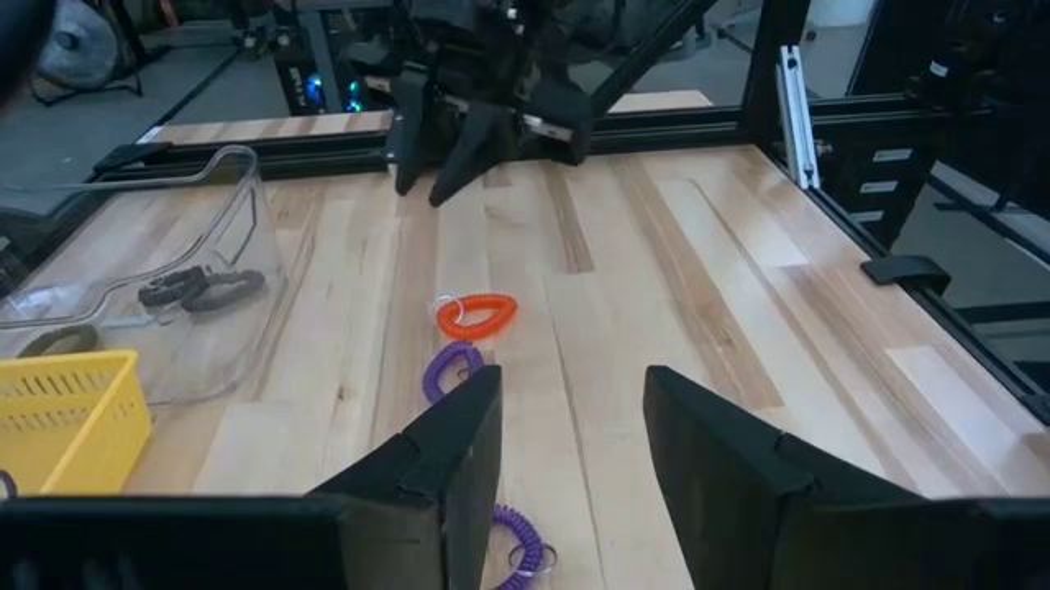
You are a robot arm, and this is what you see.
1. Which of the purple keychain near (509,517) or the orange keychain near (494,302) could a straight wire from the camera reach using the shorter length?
The purple keychain.
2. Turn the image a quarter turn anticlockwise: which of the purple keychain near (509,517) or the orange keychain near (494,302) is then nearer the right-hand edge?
The purple keychain.
